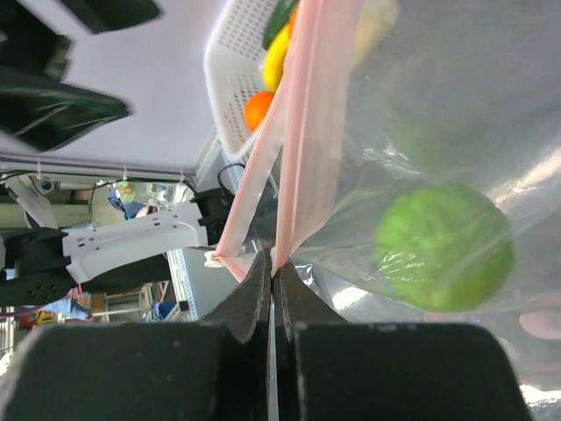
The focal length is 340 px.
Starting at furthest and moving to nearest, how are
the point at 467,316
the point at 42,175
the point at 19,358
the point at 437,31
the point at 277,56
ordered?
the point at 42,175 > the point at 277,56 > the point at 437,31 > the point at 467,316 > the point at 19,358

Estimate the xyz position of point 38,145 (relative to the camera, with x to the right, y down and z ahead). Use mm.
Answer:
(-170, -47, 240)

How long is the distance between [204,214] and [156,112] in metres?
0.333

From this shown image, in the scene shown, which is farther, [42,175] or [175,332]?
[42,175]

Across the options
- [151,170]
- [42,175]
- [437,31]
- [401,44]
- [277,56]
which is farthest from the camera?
[151,170]

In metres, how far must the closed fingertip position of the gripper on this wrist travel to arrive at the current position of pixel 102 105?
0.159

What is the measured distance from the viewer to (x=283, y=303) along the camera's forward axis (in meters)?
0.090

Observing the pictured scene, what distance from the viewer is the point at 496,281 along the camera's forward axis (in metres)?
0.336

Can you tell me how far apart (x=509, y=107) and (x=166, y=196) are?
2.775 feet

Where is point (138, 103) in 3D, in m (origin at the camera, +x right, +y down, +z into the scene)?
(-0.289, -0.222, 0.698)

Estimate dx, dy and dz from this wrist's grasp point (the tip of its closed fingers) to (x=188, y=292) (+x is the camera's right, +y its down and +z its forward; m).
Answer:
(-0.249, 0.203, 0.796)

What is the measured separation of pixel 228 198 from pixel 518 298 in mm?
400

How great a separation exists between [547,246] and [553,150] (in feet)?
0.282

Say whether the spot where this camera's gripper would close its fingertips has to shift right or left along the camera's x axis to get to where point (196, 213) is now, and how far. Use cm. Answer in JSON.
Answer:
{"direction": "left", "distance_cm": 12.4}

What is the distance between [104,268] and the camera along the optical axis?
0.482m

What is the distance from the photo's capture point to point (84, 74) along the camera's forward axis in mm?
611

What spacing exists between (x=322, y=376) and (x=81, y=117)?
0.254 metres

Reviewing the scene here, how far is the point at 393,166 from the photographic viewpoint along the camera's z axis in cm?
44.0

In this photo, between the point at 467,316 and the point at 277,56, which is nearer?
the point at 467,316

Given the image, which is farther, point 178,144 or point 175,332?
point 178,144

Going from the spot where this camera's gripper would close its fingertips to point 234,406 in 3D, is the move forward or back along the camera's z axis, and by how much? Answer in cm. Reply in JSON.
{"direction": "back", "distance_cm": 10.4}

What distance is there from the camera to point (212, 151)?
2.772 feet

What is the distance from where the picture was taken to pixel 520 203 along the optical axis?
32.3 cm

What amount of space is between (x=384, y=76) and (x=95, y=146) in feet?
2.062

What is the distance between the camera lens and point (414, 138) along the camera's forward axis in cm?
41.4

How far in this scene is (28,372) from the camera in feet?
0.102

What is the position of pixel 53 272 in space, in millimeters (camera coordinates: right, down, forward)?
(-296, 80, 444)
